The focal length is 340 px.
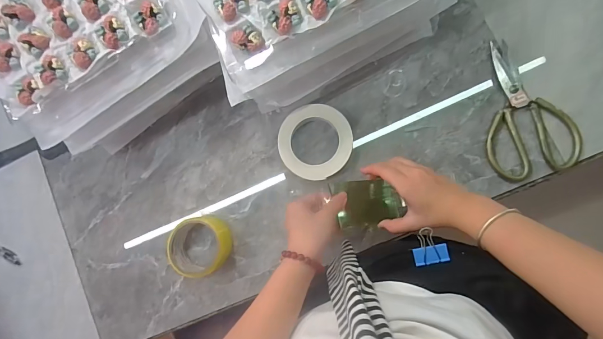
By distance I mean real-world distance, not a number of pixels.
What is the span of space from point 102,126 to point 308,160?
1.028 feet

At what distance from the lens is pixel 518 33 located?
0.525 meters

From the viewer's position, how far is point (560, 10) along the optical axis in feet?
1.671

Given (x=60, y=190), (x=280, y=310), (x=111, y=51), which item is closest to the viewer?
(x=280, y=310)

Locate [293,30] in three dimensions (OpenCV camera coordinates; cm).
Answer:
(-1.0, -15.9, 38.5)

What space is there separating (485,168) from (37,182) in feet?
2.535

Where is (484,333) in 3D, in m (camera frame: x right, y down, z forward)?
(0.175, 0.158, 0.326)

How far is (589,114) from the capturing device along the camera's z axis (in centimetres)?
49.4

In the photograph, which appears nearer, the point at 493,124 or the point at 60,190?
the point at 493,124

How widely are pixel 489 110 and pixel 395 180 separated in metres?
0.202

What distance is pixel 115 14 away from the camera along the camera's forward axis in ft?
1.333

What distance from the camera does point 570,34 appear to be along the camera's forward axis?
1.643ft

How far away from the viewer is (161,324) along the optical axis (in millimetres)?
560

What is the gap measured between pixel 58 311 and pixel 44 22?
0.488 metres

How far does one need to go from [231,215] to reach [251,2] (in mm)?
323

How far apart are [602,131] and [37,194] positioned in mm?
931

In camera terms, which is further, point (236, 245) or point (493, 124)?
point (236, 245)

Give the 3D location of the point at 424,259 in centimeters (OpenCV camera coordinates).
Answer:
(15.2, 11.2, 42.1)

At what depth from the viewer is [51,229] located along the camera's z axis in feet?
1.967

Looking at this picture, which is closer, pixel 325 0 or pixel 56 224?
pixel 325 0

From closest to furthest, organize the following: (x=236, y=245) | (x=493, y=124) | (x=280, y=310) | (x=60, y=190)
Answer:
(x=280, y=310) → (x=493, y=124) → (x=236, y=245) → (x=60, y=190)

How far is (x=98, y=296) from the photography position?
584 millimetres

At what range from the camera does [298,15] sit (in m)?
0.380
